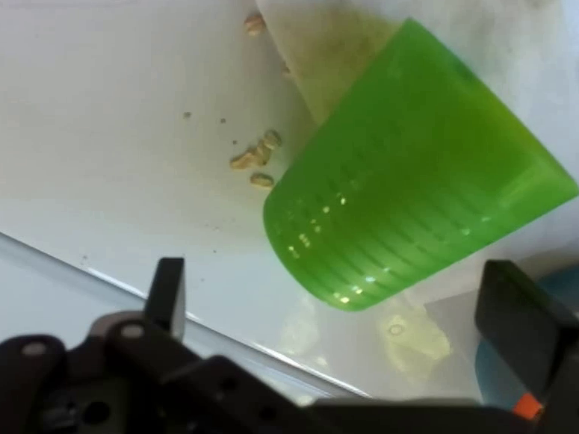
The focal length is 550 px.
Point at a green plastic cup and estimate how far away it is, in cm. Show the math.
Position in the image: (423, 174)
Edge pixels: (308, 291), (499, 100)
Size in pixels = sqrt((499 - 308)**2 + (291 - 100)**2) = 270 px
Real size ~ 8.4 cm
Distance from the camera = focal length * real size / size in pixels = 550 * 8.4 / 270 = 17.1 cm
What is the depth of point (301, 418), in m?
0.083
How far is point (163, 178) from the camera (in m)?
0.229
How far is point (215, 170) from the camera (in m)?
0.228
